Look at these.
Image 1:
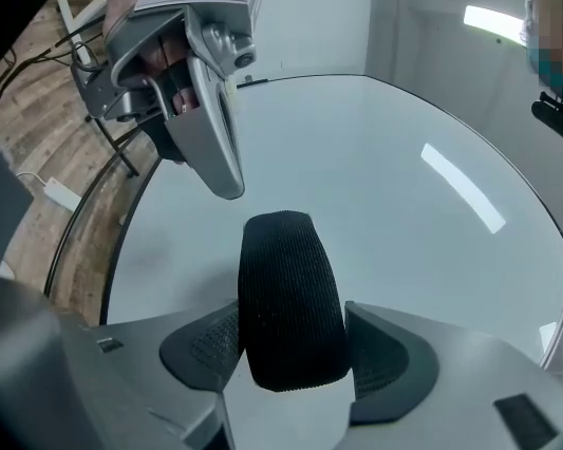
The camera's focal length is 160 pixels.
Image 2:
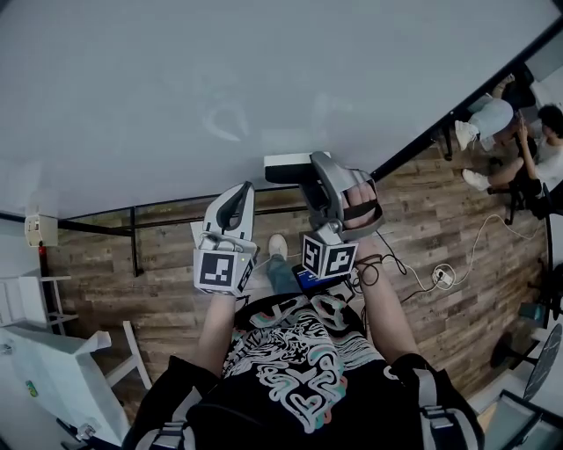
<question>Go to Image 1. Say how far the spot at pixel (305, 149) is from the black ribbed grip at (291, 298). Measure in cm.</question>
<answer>The black ribbed grip at (291, 298) lies at a distance from the spot at pixel (305, 149) of about 20.6 cm.</answer>
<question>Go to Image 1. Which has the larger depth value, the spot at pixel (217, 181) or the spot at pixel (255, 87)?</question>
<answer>Looking at the spot at pixel (217, 181) and the spot at pixel (255, 87), the one further back is the spot at pixel (255, 87).</answer>
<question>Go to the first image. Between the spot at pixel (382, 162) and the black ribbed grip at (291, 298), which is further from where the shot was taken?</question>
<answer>Between the spot at pixel (382, 162) and the black ribbed grip at (291, 298), the one that lies farther from the camera is the spot at pixel (382, 162).</answer>
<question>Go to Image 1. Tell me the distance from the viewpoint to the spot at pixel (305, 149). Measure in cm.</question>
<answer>The spot at pixel (305, 149) appears at a camera distance of 22.2 cm.</answer>
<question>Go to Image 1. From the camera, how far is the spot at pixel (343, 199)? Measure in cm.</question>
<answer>The spot at pixel (343, 199) has a depth from the camera of 16.0 cm.</answer>
